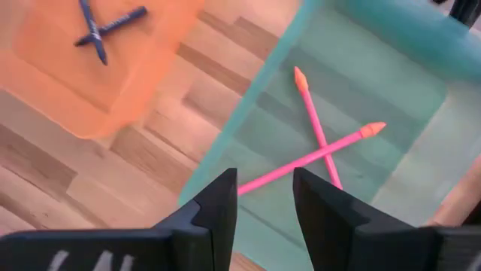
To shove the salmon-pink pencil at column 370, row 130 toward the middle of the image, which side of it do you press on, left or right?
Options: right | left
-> right
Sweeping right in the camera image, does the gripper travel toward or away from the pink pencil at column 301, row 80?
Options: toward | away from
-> toward
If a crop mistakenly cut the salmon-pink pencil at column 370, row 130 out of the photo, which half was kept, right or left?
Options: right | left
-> left
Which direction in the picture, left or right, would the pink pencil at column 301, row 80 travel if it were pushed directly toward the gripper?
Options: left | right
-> left
